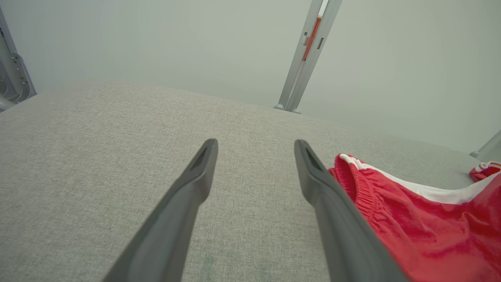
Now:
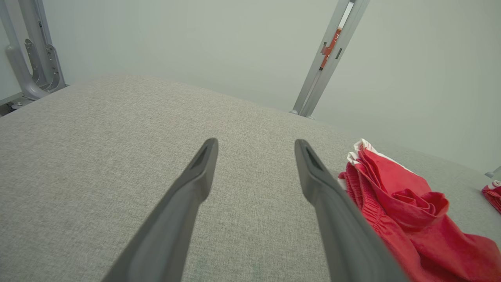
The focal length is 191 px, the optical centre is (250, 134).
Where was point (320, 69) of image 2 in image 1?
[303, 60]
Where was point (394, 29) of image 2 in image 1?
[374, 15]
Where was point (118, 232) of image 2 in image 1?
[78, 263]
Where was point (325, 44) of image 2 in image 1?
[306, 34]
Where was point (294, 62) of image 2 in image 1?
[275, 55]
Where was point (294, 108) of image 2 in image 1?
[279, 102]
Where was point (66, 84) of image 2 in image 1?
[36, 94]
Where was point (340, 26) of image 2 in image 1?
[320, 15]
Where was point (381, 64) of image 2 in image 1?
[363, 51]
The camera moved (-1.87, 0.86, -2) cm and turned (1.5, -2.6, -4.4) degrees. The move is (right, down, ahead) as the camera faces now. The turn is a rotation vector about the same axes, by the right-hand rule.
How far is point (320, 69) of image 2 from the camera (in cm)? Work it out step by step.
In image 1: (303, 60)
Lens distortion: small
Corrected for the turn = (303, 60) rotated by (-1.5, 2.6, 4.4) degrees = (317, 69)
Disparity in x = 317 - 320 = -3 px, too small to triangulate
Depth ≈ 66.6 cm
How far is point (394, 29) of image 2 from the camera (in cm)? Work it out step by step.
In image 1: (374, 15)
Lens distortion: too large to triangulate
Depth ≈ 56.6 cm
